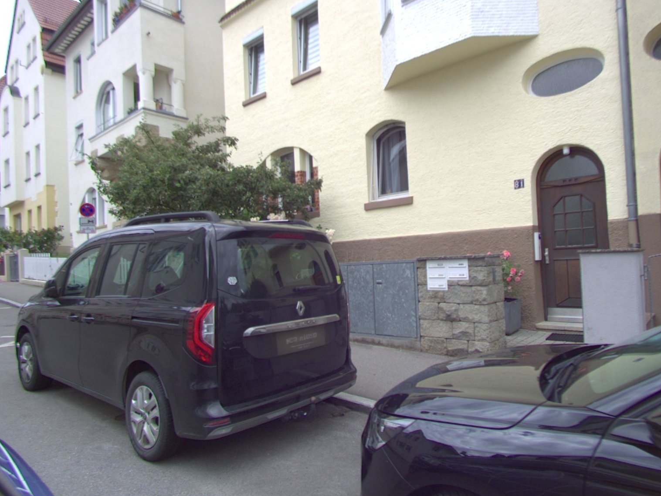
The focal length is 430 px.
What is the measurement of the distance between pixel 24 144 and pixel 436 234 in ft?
96.0

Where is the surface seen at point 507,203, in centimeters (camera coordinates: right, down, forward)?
(293, -72, 703)

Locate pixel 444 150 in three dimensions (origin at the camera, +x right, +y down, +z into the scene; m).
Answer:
(2.09, -1.74, 7.84)

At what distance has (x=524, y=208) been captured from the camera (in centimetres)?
684

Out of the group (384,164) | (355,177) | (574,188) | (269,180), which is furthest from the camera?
(384,164)

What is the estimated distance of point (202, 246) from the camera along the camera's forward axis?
3.16 m

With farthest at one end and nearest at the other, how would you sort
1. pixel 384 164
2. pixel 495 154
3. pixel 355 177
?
pixel 384 164, pixel 355 177, pixel 495 154

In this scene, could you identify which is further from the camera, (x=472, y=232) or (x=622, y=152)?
(x=472, y=232)

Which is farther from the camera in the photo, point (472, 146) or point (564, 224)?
point (472, 146)

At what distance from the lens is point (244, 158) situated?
12.0 m

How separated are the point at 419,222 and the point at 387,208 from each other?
828 mm

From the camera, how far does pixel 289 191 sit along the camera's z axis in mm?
8780

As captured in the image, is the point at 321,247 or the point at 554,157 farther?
the point at 554,157

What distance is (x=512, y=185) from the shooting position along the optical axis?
22.8 feet

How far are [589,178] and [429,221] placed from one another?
2723 mm

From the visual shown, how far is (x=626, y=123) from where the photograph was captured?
5898 mm

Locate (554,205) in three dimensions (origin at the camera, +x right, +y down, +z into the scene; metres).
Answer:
(3.60, -0.66, 6.77)

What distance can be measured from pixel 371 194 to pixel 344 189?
29.4 inches

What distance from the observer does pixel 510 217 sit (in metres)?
7.00

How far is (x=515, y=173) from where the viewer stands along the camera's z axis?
6.96 m

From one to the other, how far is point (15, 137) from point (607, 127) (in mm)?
32047

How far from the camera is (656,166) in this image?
5.56 m

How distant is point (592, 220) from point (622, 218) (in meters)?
0.60
